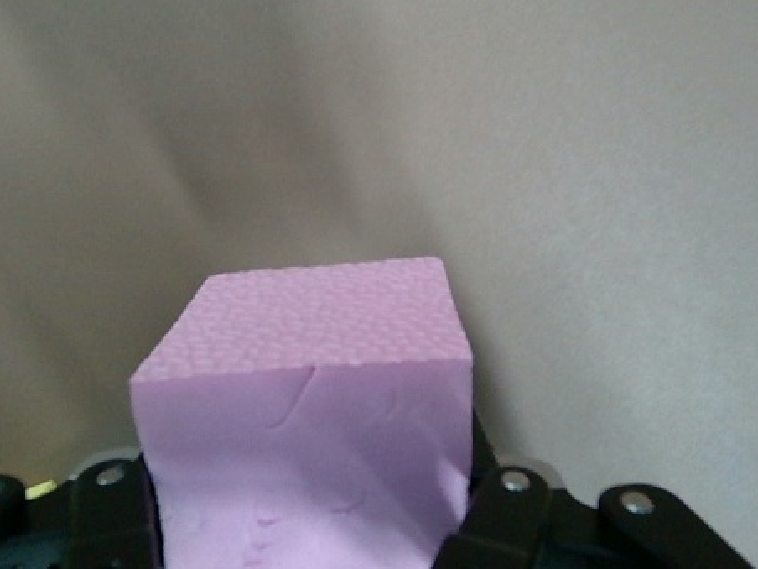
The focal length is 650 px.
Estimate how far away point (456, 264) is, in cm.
28.7
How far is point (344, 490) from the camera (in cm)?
11.6
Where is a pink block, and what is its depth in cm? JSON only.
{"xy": [304, 400], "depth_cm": 11.2}
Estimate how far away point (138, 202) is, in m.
0.292
